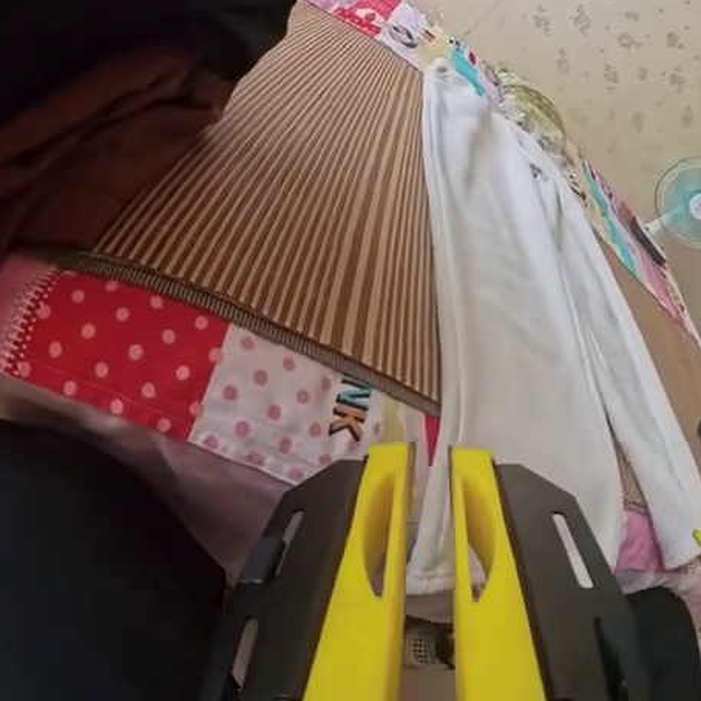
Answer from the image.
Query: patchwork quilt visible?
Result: Yep
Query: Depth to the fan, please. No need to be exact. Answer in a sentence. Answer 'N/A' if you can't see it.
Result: The camera sees the fan at a depth of 163 cm.
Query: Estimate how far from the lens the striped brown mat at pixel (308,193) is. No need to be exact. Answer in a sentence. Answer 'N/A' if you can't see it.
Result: The camera sees the striped brown mat at pixel (308,193) at a depth of 50 cm.
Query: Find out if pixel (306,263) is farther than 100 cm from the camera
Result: Nope
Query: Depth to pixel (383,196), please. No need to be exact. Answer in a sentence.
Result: Seen from the camera, pixel (383,196) lies at a depth of 59 cm.
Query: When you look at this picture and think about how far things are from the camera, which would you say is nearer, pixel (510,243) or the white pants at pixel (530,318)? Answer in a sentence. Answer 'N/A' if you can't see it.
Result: Of pixel (510,243) and the white pants at pixel (530,318), the camera is closer to the white pants at pixel (530,318).
